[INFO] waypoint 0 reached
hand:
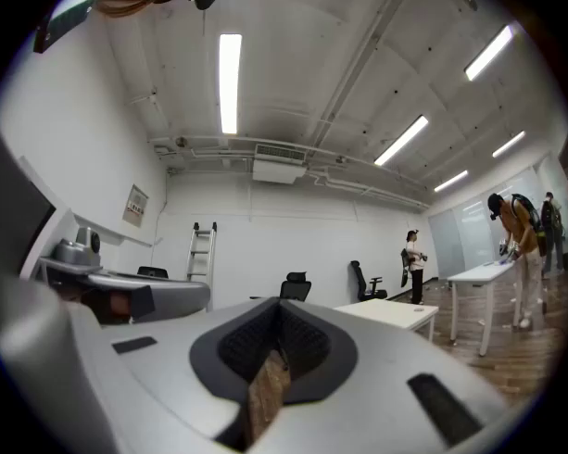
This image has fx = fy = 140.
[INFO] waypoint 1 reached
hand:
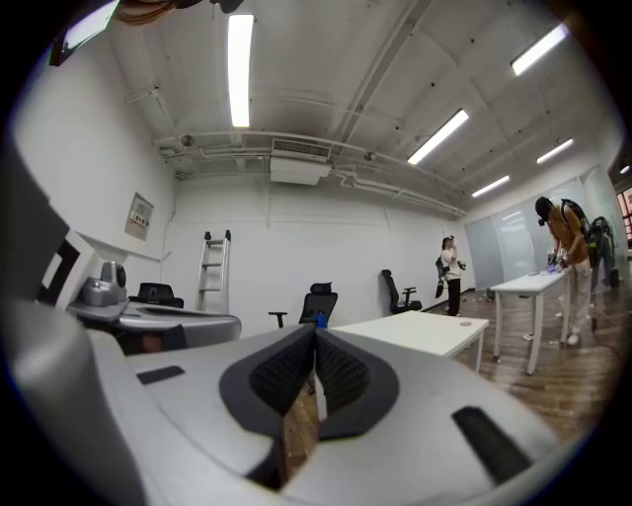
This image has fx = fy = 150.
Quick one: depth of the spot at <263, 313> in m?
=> 2.19 meters.
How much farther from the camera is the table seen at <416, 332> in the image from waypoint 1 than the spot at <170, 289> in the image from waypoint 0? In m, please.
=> 0.53 meters.
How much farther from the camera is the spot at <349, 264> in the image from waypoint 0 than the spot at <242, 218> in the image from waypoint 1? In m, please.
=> 0.52 meters.
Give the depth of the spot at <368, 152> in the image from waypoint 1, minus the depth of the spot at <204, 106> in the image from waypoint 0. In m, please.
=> 0.50 meters.
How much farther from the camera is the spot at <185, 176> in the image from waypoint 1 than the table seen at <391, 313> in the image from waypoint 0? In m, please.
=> 1.47 meters.
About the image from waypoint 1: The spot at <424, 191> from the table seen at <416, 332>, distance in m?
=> 4.59 meters.
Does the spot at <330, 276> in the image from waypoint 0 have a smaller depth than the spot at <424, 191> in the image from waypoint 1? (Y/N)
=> Y.
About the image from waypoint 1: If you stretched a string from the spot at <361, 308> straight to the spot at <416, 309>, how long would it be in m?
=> 1.06 meters.
